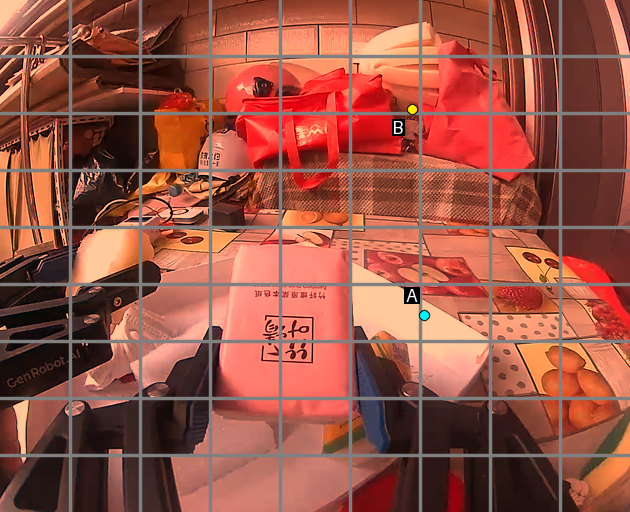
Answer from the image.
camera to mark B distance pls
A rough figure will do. 0.76 meters
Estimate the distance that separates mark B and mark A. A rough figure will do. 0.73 meters
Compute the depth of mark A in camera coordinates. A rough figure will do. 0.24 meters
